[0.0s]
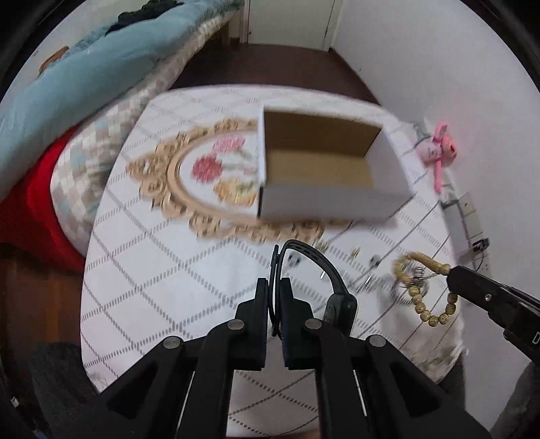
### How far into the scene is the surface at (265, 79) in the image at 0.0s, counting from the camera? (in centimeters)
112.1

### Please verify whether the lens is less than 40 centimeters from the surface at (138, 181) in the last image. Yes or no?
yes

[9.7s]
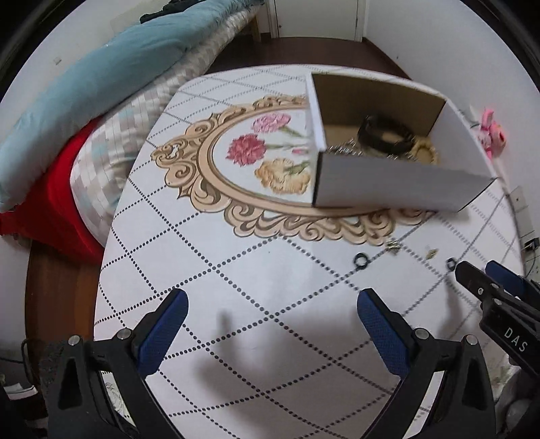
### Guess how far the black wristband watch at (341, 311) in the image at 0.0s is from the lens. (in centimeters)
9.5

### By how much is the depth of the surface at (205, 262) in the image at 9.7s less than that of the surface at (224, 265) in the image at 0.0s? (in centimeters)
4.3

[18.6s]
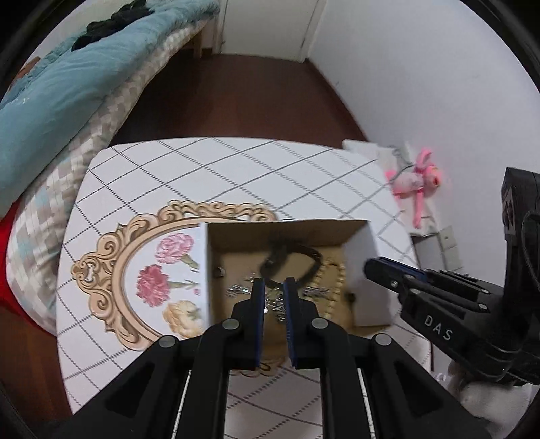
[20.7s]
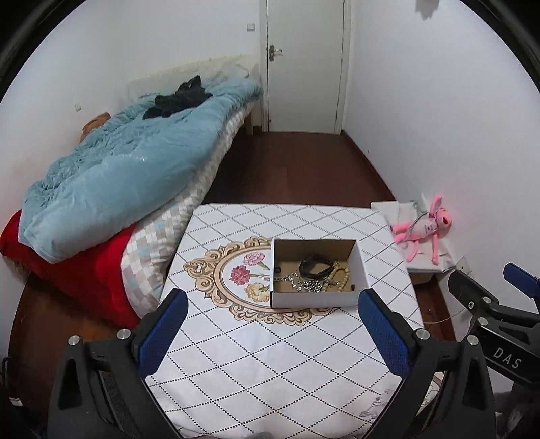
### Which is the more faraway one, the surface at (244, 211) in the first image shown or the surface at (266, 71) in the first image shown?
surface at (266, 71) in the first image shown

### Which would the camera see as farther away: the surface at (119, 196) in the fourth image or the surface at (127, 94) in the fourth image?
surface at (127, 94) in the fourth image

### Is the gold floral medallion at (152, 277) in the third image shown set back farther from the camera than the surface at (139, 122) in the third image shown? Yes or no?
no

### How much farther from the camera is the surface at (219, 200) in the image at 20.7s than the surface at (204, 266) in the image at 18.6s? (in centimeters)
116.0

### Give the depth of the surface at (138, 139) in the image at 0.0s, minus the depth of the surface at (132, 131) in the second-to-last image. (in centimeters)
-55.4

